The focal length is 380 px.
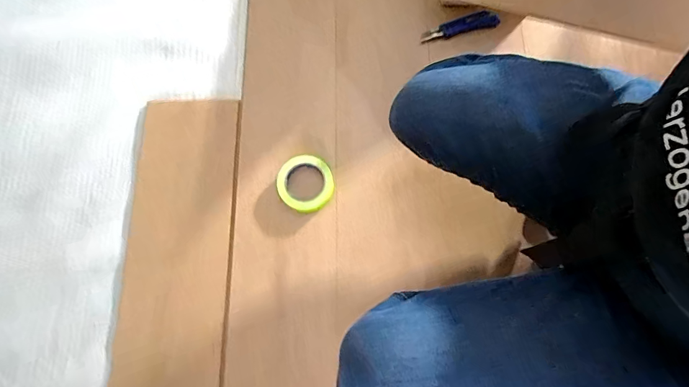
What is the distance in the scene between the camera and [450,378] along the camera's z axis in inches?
11.92

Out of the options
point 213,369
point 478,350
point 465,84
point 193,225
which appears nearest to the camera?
point 478,350

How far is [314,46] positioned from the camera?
0.89 m

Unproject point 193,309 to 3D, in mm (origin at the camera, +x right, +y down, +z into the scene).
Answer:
(-283, 217, 710)

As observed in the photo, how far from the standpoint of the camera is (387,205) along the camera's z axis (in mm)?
766

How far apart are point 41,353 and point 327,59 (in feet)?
2.84

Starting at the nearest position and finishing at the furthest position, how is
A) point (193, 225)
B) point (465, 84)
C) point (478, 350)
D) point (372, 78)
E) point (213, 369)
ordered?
point (478, 350) → point (465, 84) → point (213, 369) → point (193, 225) → point (372, 78)

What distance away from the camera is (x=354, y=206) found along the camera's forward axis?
761mm

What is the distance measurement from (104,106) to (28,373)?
559 millimetres

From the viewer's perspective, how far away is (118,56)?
835 millimetres

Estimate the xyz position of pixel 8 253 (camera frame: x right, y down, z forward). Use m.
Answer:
(-0.714, 0.129, 0.805)

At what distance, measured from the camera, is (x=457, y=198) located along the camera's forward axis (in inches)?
29.86

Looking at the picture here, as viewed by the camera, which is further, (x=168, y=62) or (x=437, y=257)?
(x=168, y=62)

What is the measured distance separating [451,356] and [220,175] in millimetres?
623

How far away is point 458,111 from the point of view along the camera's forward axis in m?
0.49

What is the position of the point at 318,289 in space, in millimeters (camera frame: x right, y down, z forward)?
(-50, 181, 715)

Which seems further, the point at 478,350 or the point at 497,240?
the point at 497,240

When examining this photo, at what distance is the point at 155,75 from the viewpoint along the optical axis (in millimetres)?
870

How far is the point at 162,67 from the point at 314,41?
14.02 inches

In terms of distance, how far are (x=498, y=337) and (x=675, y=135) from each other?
0.20 meters

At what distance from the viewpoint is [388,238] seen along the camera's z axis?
749 millimetres

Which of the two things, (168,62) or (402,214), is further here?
(168,62)

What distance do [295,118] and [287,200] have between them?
21.6cm
